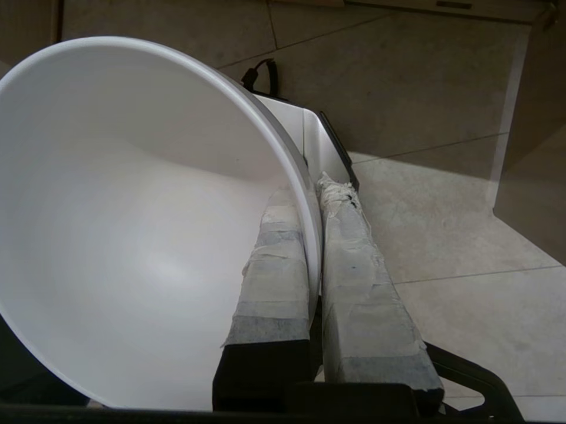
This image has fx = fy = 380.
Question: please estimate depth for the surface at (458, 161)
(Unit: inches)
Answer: About 37 in from the camera.

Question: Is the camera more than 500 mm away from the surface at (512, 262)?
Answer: yes

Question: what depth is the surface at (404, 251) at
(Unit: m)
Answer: About 1.02 m.

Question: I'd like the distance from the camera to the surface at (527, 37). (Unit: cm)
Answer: 85 cm.

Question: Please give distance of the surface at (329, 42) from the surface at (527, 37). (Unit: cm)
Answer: I get 45 cm.

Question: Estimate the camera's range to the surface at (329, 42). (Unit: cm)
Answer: That's 97 cm.

